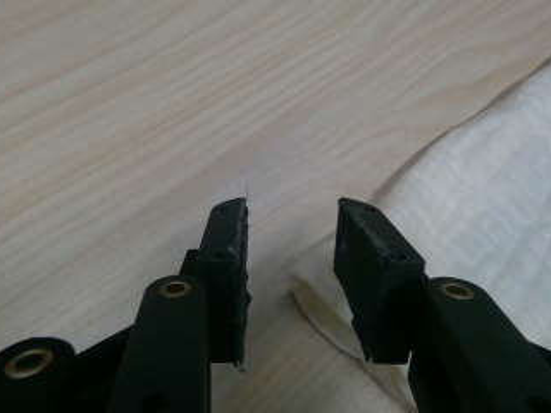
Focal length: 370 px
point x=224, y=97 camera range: 15.5 cm
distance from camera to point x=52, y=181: 13.5 cm
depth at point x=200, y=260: 7.2 cm
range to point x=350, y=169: 14.3 cm
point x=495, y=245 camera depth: 13.2 cm
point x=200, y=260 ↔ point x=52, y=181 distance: 9.6 cm
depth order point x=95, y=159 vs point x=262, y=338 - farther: Point x=95, y=159
